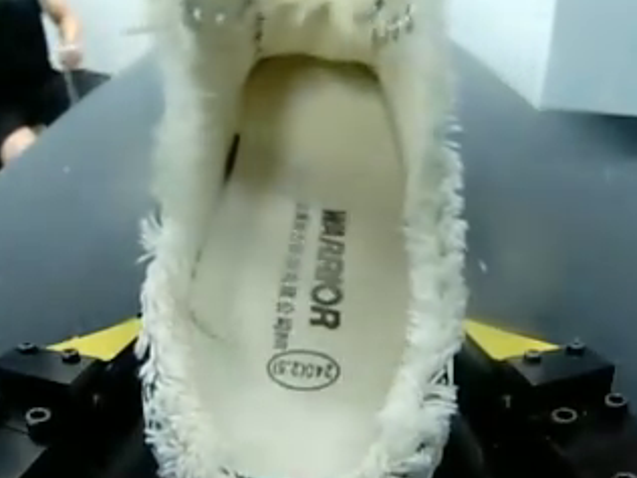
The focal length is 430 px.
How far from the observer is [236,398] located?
96 millimetres

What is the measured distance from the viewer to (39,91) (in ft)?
3.355

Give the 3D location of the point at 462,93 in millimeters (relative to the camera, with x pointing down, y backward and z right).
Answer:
(-115, -320, 119)

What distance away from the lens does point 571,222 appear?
0.598 ft

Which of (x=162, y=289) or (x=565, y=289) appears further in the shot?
(x=565, y=289)

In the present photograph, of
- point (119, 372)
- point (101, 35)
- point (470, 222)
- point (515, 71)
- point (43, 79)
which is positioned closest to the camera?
point (119, 372)

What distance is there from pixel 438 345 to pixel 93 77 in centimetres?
138.3

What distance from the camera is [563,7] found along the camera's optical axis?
24.5 centimetres

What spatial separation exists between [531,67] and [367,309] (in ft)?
0.965

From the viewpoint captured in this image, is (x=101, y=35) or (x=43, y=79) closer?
(x=43, y=79)

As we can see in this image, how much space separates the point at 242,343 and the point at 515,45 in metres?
0.354

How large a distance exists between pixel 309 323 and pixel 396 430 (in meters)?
0.047

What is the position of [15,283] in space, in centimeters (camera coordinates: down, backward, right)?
(2.4, -14.8, -12.7)

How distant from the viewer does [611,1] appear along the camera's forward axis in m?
0.237

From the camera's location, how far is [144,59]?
0.423 meters

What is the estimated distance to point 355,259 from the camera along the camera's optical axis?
0.128m

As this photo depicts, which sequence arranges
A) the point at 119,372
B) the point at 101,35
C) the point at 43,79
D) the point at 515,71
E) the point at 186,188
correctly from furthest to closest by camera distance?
the point at 101,35, the point at 43,79, the point at 515,71, the point at 186,188, the point at 119,372

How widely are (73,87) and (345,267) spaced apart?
4.288ft

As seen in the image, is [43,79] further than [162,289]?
Yes

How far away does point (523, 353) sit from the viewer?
3.42 inches

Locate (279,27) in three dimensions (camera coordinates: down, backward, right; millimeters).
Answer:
(-87, -161, -16)

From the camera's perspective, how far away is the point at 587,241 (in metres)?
0.172

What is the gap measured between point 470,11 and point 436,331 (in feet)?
1.499
